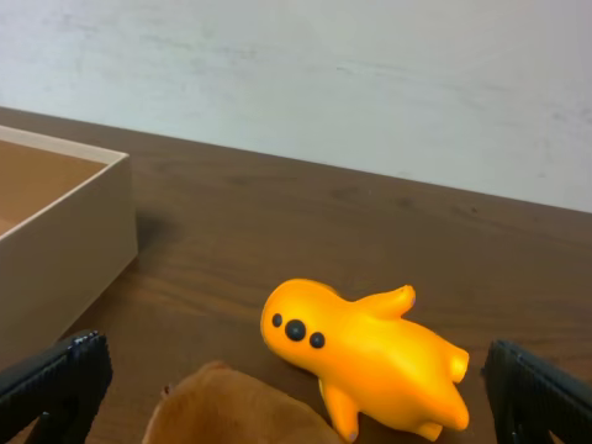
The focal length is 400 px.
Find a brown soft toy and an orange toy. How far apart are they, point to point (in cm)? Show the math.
Brown soft toy: at (221, 407), depth ~ 19.5 cm
Orange toy: at (389, 368), depth ~ 23.5 cm
Gap in the image plane ~ 9.2 cm
Depth gap = 23.5 - 19.5 = 4.0 cm
Straight-line distance = sqrt(gap in the image plane**2 + depth gap**2) = sqrt(9.2**2 + 4.0**2) = 10.0 cm
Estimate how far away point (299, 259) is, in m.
0.409
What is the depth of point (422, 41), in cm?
51.4
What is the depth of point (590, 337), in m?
0.367
